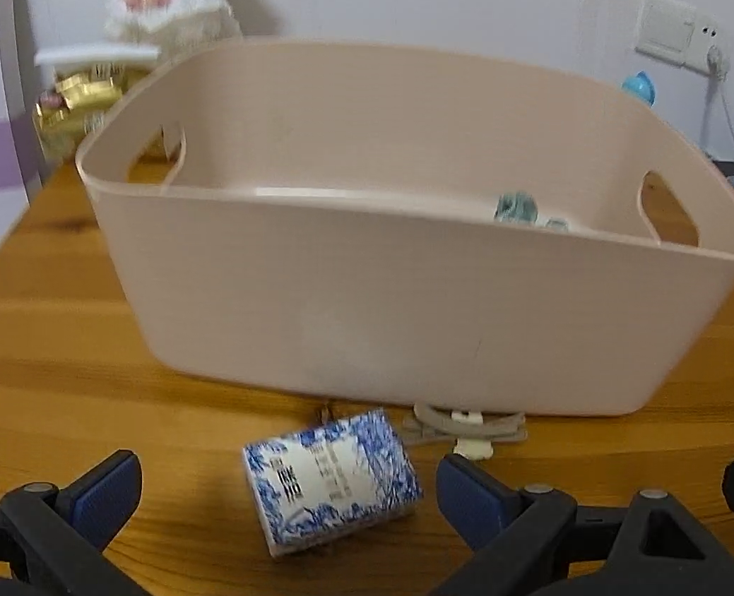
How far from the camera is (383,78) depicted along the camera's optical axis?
0.33 m

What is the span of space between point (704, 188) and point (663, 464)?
0.469 feet

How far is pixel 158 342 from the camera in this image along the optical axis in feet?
0.75

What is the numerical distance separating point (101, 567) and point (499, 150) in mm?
350

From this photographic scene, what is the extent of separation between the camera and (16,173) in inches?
20.84

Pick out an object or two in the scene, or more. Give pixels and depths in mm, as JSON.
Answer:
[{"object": "beige hair clip", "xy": [463, 424], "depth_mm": 236}, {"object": "blue-and-white patterned packet", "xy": [333, 491], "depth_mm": 193}, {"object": "beige plastic basket", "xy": [361, 296], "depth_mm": 189}]

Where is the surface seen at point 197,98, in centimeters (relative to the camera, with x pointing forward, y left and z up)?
(30.3, 10.3, 12.7)

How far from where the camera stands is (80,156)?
0.593ft

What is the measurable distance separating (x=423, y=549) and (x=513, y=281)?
4.47 inches

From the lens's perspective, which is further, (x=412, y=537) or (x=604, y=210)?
(x=604, y=210)

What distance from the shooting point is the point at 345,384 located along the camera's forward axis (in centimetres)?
23.2

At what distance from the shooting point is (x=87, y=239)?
13.23 inches

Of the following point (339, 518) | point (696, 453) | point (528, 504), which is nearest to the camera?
point (528, 504)

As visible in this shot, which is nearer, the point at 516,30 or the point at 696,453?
the point at 696,453

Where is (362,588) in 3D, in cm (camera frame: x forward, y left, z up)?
(18.5, -0.1, -11.4)

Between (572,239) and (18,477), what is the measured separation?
0.839 feet

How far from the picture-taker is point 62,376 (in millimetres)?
247

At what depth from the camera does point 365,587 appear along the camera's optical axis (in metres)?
0.19
